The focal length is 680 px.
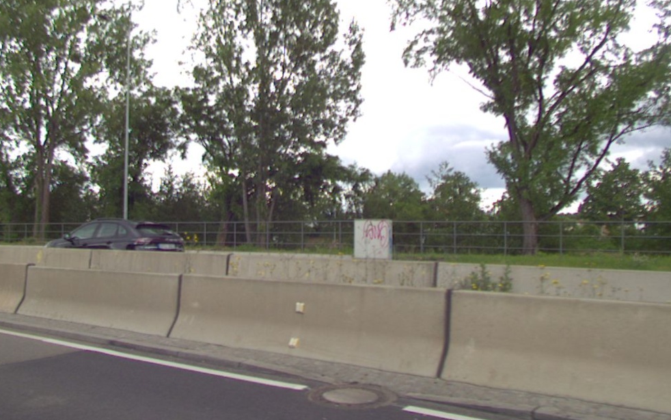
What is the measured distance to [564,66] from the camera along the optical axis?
1313 inches

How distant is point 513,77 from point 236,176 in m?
16.1

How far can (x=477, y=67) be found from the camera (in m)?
29.9

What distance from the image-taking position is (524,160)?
29211 mm

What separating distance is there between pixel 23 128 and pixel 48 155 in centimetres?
763

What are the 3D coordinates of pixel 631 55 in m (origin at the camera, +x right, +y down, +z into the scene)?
(13.27, -6.80, 32.44)

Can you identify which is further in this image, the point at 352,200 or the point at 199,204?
the point at 199,204

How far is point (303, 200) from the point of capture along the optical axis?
39796 mm

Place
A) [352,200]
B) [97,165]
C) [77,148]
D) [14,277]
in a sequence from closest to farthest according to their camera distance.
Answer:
[14,277] < [352,200] < [97,165] < [77,148]

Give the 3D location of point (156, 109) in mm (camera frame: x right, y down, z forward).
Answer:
(-10777, -5893, 40198)

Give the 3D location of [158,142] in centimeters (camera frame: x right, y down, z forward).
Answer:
(-1132, -415, 4251)

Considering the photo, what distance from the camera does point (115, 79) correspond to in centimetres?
5021

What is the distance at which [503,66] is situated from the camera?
31.9 meters

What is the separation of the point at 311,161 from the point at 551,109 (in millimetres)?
11744

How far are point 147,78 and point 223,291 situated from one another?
41.2 metres

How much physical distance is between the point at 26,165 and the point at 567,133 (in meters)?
36.0

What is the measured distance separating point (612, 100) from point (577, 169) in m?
4.89

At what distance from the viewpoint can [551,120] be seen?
92.3 ft

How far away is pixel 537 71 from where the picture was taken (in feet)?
94.0

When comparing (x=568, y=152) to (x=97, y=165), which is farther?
(x=97, y=165)

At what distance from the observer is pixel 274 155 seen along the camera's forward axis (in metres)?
34.3

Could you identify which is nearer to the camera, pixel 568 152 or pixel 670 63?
pixel 670 63

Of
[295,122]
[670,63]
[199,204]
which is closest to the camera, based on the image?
[670,63]
